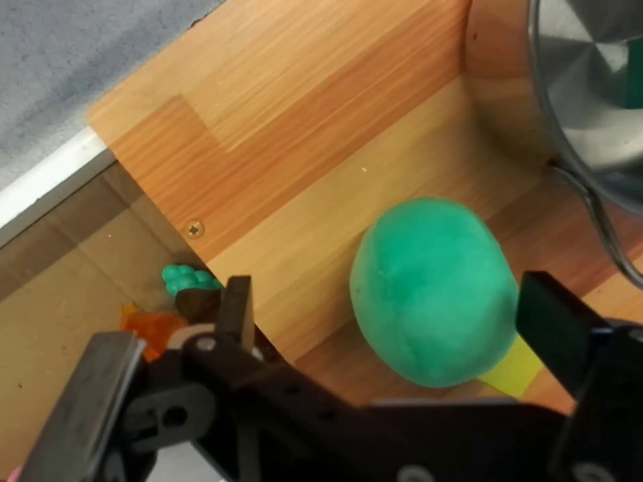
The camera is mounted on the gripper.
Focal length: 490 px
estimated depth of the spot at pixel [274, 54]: 0.190 m
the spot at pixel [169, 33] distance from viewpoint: 0.693 m
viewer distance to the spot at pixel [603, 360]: 0.107 m
